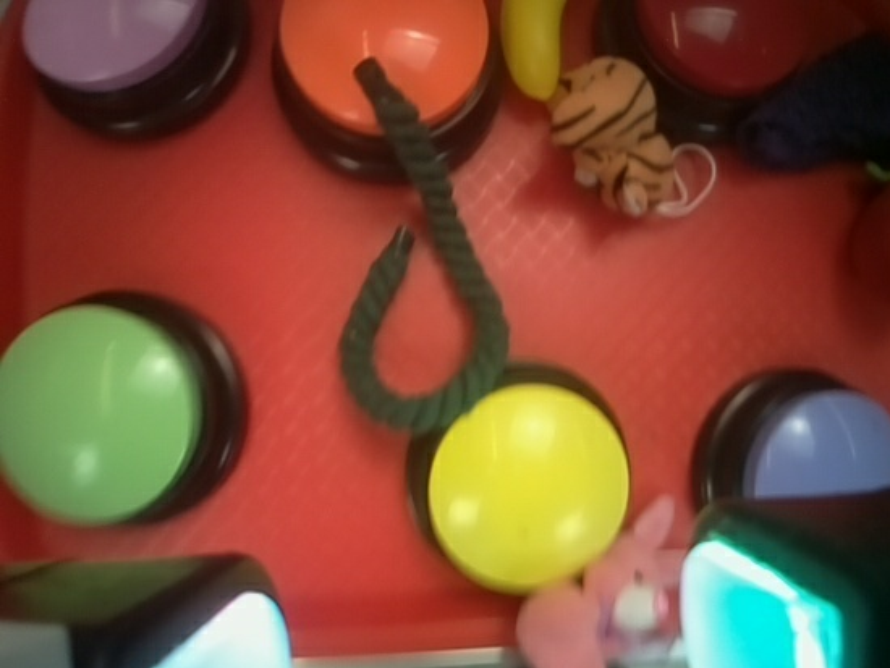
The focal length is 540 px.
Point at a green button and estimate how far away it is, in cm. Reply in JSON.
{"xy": [99, 388], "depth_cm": 16.4}
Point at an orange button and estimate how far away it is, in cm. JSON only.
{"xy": [429, 47], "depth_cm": 17.4}
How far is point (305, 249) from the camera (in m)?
0.20
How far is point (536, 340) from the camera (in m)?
0.21
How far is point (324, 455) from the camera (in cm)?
20.2
